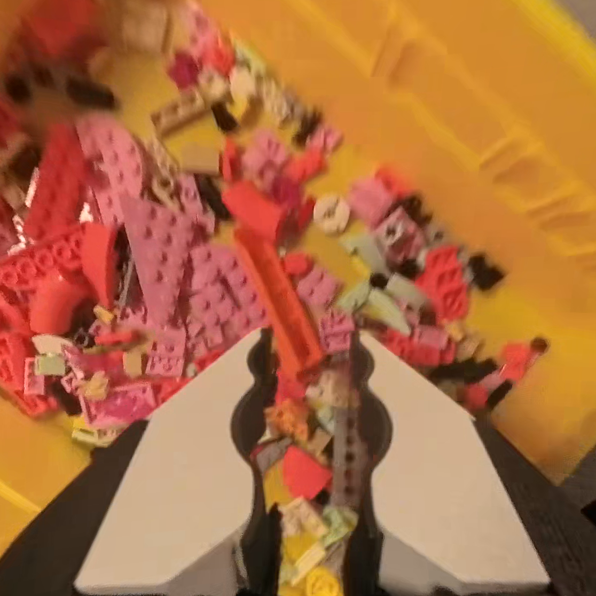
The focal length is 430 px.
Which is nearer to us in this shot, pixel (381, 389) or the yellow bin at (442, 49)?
Pixel (381, 389).
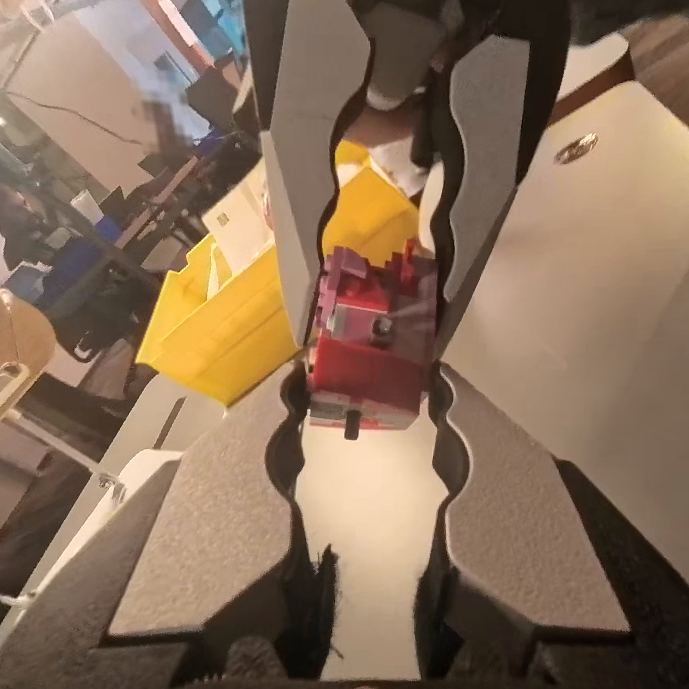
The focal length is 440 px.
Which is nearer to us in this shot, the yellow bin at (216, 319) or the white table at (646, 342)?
The white table.
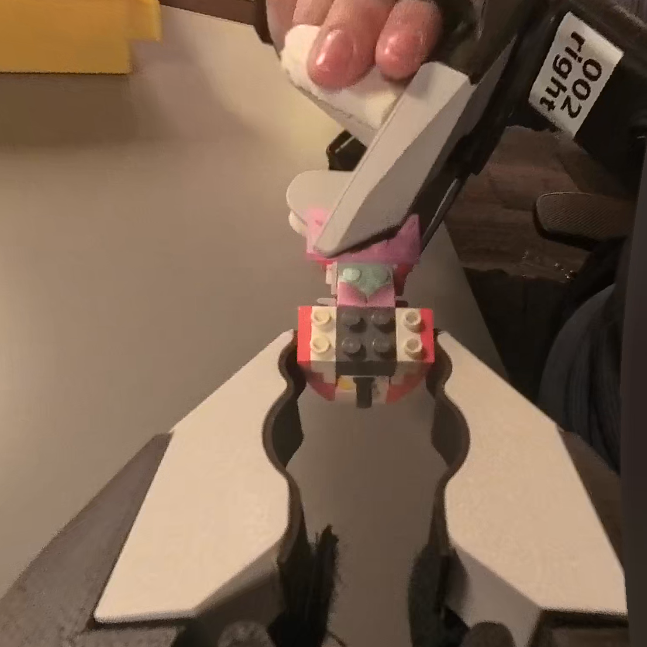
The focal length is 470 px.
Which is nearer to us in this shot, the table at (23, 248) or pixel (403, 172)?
Pixel (403, 172).
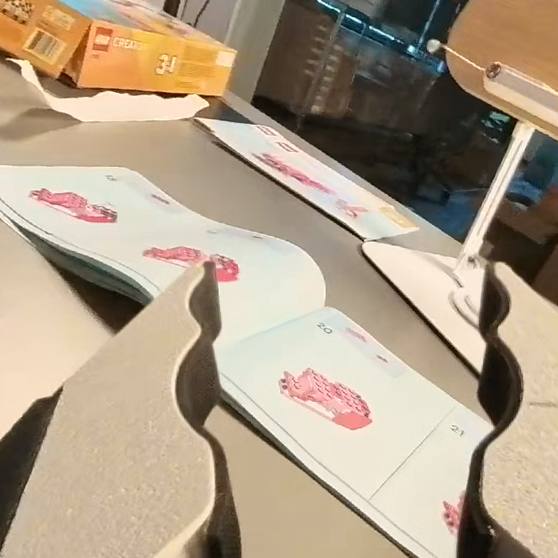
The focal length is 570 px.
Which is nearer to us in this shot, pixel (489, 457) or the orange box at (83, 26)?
Pixel (489, 457).
